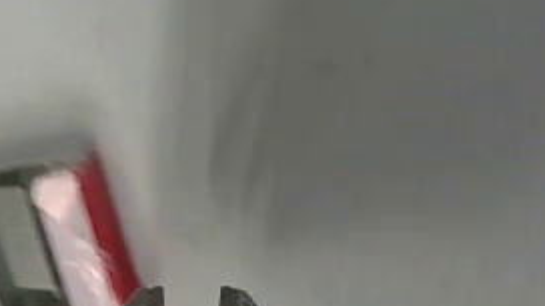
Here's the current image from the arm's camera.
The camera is 12.0 centimetres above the table.
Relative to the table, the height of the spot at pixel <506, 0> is 0.0 centimetres.
